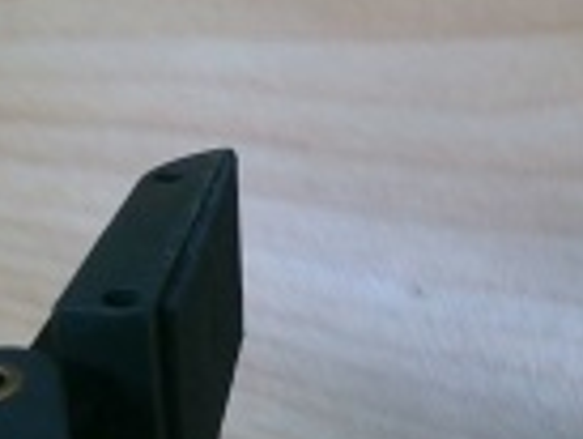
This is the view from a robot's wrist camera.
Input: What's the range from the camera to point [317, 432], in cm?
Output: 12.8 centimetres
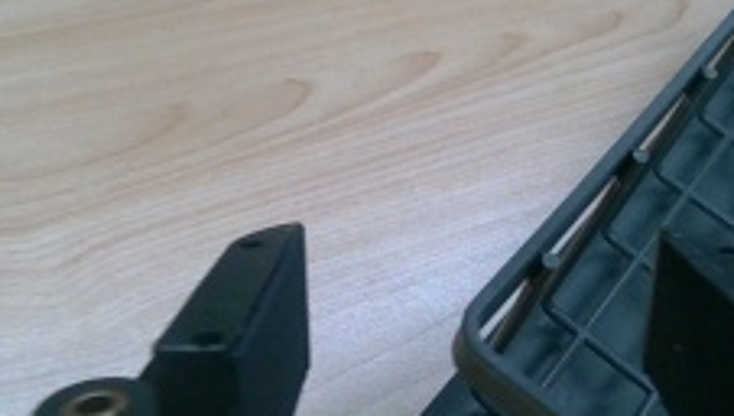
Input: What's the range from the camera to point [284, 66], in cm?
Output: 25.0 centimetres
